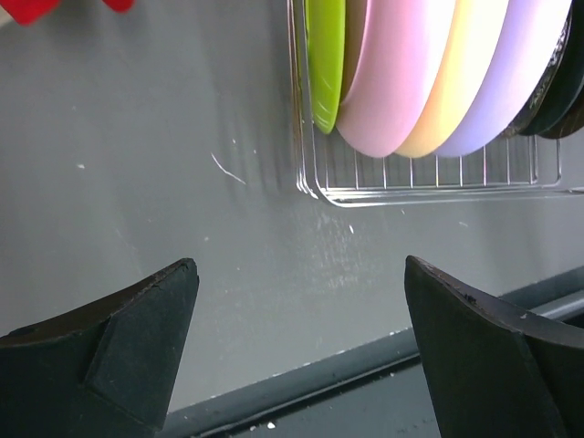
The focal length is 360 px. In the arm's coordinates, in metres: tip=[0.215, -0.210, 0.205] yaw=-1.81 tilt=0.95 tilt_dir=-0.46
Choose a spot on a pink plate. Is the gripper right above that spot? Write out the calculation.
Pink plate: at (396, 47)
Going straight down, the gripper lands at: (240, 250)
Gap right in the image ≈ 0.053 m
Gap up in the image ≈ 0.106 m
Image right, in the arm's axes = (cos(yaw), sin(yaw)) = (cos(-1.81), sin(-1.81)) = (-0.237, -0.972)
Image up, in the arm's axes = (-sin(yaw), cos(yaw)) = (0.972, -0.237)
Move = gap right × image right + gap up × image up = 0.053 × (-0.237, -0.972) + 0.106 × (0.972, -0.237) = (0.090, -0.077) m
Goal = tip + move = (0.215, -0.210) + (0.090, -0.077) = (0.305, -0.287) m
Length of the move = √(0.090² + (-0.077)²) = 0.118 m
Lined up (within 0.02 m)? 0.118 ≥ 0.02, so no
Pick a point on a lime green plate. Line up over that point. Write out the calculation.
Lime green plate: at (325, 14)
Going straight down, the gripper lands at: (240, 250)
Gap right in the image ≈ 0.027 m
Gap up in the image ≈ 0.135 m
Image right, in the arm's axes = (cos(yaw), sin(yaw)) = (cos(-1.81), sin(-1.81)) = (-0.237, -0.972)
Image up, in the arm's axes = (-sin(yaw), cos(yaw)) = (0.972, -0.237)
Move = gap right × image right + gap up × image up = 0.027 × (-0.237, -0.972) + 0.135 × (0.972, -0.237) = (0.125, -0.058) m
Goal = tip + move = (0.215, -0.210) + (0.125, -0.058) = (0.340, -0.268) m
Length of the move = √(0.125² + (-0.058)²) = 0.138 m
Lined up to begin with (within 0.02 m)? 0.138 ≥ 0.02, so no
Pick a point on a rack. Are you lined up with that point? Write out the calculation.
Rack: at (514, 168)
Going straight down, the gripper lands at: (240, 250)
Gap right in the image ≈ 0.319 m
Gap up in the image ≈ 0.092 m
Image right, in the arm's axes = (cos(yaw), sin(yaw)) = (cos(-1.81), sin(-1.81)) = (-0.237, -0.972)
Image up, in the arm's axes = (-sin(yaw), cos(yaw)) = (0.972, -0.237)
Move = gap right × image right + gap up × image up = 0.319 × (-0.237, -0.972) + 0.092 × (0.972, -0.237) = (0.014, -0.332) m
Goal = tip + move = (0.215, -0.210) + (0.014, -0.332) = (0.229, -0.542) m
Length of the move = √(0.014² + (-0.332)²) = 0.332 m
Lined up (within 0.02 m)? 0.332 ≥ 0.02, so no
